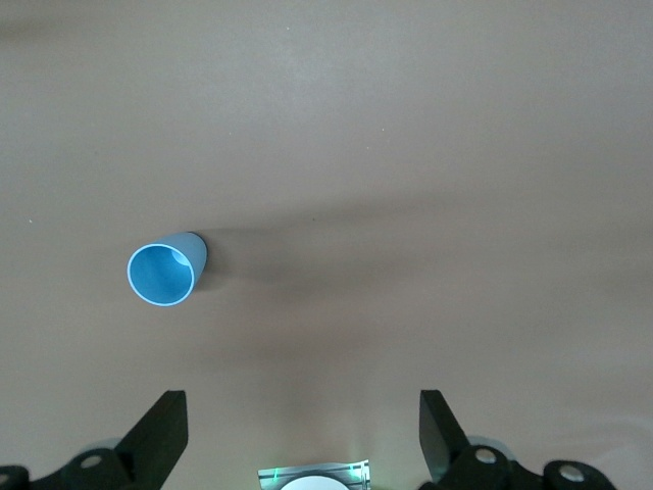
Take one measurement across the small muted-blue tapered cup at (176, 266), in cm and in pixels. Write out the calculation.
Actual size ≈ 10.3 cm
Endpoints: (132, 287), (206, 253)
Size in the image = √((206 - 132)² + (287 - 253)²) = 81 px
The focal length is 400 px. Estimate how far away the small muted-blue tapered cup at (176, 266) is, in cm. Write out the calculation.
Distance = focal length × actual size / size in the image = 400 × 10.3 / 81 = 50.9 cm
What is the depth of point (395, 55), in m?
0.497
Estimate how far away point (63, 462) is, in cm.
67.4
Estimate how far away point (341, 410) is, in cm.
65.9
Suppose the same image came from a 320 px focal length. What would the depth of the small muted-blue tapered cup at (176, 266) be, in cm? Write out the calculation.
Distance = focal length × actual size / size in the image = 320 × 10.3 / 81 = 40.7 cm
